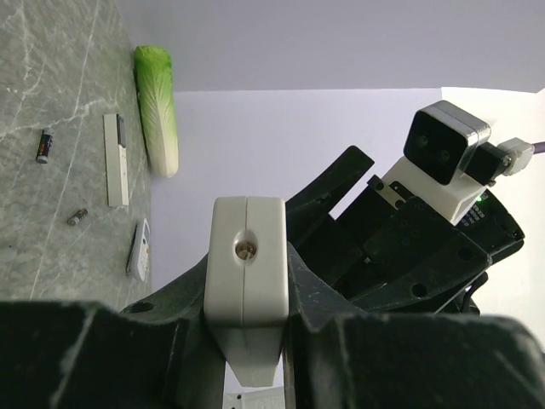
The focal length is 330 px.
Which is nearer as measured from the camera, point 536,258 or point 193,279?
point 193,279

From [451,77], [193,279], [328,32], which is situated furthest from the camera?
[451,77]

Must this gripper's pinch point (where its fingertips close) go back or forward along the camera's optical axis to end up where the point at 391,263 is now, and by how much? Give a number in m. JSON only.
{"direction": "forward", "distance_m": 0.064}

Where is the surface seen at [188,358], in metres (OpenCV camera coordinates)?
(-0.016, 0.030, 0.065)

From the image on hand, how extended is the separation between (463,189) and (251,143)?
76.2cm

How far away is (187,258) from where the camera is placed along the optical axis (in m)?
0.84

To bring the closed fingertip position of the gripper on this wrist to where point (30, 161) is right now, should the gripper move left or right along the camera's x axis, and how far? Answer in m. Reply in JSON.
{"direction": "left", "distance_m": 0.240}

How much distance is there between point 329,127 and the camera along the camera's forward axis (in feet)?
3.19

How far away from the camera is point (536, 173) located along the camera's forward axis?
109.1 centimetres

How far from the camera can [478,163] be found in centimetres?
20.3

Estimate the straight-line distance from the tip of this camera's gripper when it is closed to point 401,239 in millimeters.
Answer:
110

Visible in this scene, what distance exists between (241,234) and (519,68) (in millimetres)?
1242

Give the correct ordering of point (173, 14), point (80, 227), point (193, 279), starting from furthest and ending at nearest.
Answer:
1. point (173, 14)
2. point (80, 227)
3. point (193, 279)

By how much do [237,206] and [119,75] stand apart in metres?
0.67

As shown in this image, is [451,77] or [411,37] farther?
[451,77]

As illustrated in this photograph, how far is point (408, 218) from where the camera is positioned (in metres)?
0.21

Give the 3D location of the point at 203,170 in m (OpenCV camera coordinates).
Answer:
(-0.185, -0.097, 0.902)

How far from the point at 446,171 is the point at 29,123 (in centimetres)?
39.0

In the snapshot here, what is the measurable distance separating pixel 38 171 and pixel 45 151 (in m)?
0.02

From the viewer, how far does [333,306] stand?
0.08 meters

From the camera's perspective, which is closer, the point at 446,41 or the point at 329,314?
the point at 329,314

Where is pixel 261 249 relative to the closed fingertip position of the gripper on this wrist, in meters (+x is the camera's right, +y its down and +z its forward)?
(0.004, -0.007, -0.069)

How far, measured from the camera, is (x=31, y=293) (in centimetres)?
32.4

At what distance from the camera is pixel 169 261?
836 millimetres

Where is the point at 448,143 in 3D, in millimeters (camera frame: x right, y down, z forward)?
(110, -39, 206)

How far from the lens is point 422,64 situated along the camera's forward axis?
92.8 cm

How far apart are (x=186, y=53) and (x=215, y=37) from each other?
88mm
